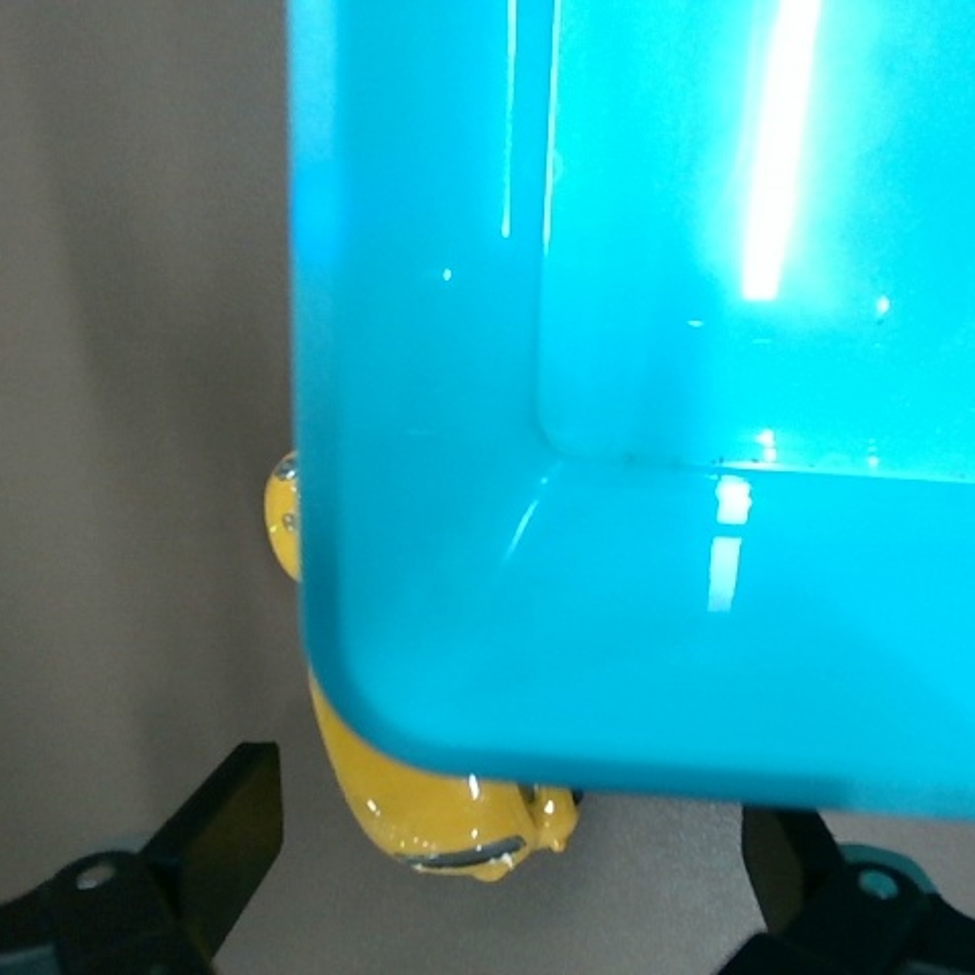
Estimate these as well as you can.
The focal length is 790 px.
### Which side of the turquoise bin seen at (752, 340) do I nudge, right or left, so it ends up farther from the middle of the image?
Left

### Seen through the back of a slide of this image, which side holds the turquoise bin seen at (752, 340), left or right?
Left

